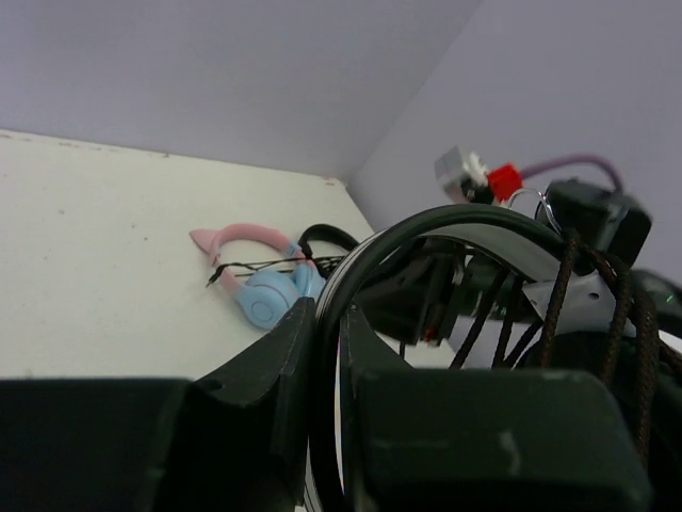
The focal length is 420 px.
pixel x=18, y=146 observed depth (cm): 58
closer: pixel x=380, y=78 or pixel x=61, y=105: pixel x=61, y=105
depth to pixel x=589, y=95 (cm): 71
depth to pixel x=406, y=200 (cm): 97
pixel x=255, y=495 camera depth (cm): 6
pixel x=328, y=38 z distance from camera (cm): 72
